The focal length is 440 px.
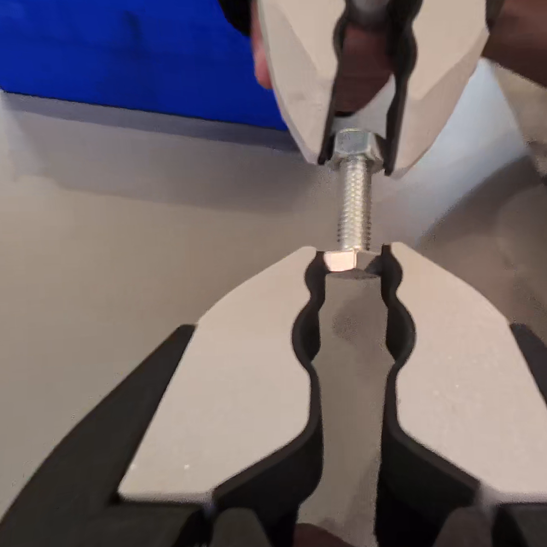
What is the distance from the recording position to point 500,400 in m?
0.070

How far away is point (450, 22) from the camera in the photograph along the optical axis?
4.96 inches

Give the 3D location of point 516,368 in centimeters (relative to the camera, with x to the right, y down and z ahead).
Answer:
(4.6, 1.8, 7.5)

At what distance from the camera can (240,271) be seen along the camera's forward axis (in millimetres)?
274

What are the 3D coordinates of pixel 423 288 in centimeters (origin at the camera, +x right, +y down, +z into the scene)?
(3.7, 0.4, 10.0)

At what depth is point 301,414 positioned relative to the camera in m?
0.074

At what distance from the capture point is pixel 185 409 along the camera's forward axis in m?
0.079

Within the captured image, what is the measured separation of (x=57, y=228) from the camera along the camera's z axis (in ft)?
0.991

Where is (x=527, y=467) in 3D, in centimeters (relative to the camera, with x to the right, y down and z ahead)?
(3.8, 2.9, 5.9)

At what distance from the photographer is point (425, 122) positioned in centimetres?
12.1

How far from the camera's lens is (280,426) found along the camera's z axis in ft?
0.237

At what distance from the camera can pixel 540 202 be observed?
320 mm
